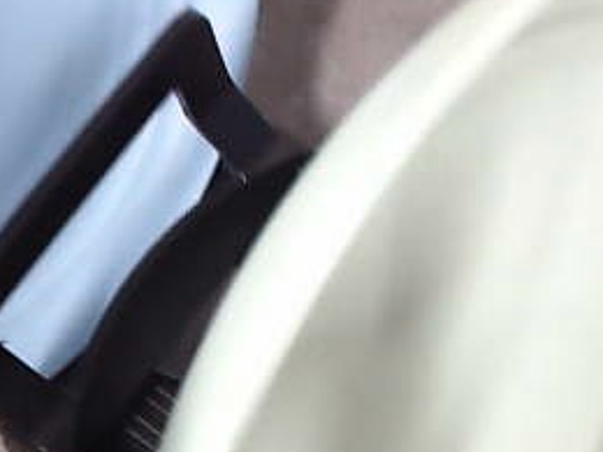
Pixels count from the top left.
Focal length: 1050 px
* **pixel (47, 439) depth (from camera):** 26.2 cm
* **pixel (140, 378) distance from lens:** 27.7 cm
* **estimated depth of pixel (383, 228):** 14.0 cm
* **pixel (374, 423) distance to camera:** 15.8 cm
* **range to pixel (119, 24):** 27.0 cm
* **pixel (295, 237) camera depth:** 11.0 cm
